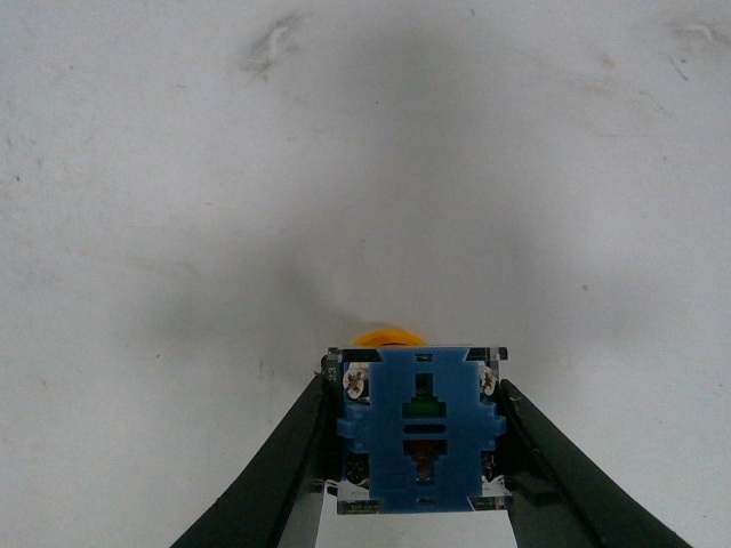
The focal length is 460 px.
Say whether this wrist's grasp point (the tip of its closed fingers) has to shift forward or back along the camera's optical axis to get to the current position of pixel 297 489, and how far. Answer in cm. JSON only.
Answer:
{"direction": "back", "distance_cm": 3.4}

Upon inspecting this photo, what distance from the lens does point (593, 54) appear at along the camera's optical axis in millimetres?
181

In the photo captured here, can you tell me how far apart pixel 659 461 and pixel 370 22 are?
0.643ft

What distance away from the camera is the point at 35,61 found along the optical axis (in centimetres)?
17.4

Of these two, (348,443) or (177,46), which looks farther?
(177,46)

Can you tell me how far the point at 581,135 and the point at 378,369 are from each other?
14.1 centimetres

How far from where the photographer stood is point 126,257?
0.16m

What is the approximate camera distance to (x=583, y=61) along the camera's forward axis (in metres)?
0.18

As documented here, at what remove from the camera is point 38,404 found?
155 millimetres

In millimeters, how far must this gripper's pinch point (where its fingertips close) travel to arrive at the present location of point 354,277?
67

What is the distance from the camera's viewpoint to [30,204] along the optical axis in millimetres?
165

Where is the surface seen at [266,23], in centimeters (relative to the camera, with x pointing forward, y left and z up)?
(17.9, 3.9, 10.2)

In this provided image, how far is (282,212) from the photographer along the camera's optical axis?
0.17 m

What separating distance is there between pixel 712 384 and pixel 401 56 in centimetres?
16.8

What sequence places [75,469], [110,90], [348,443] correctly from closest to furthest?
1. [348,443]
2. [75,469]
3. [110,90]

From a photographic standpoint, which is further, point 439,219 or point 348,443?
point 439,219

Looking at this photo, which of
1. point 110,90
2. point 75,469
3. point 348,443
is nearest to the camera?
point 348,443

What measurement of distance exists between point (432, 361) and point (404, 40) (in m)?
0.14

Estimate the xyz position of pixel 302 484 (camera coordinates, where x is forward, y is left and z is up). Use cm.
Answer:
(7.0, 1.0, -3.1)

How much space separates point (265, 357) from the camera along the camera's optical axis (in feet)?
0.52

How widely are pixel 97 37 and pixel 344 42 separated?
96mm

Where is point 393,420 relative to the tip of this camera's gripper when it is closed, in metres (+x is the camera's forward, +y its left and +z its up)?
(-0.017, 0.004, -0.005)

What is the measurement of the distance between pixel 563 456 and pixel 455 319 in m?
0.09

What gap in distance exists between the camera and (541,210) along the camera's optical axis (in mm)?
170

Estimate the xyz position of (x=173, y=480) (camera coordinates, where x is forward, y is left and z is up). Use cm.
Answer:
(15.2, 6.5, -6.7)

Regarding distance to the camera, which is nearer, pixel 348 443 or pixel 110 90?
pixel 348 443

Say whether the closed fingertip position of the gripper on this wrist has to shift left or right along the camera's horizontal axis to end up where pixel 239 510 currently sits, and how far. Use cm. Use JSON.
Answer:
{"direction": "left", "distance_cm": 2.6}
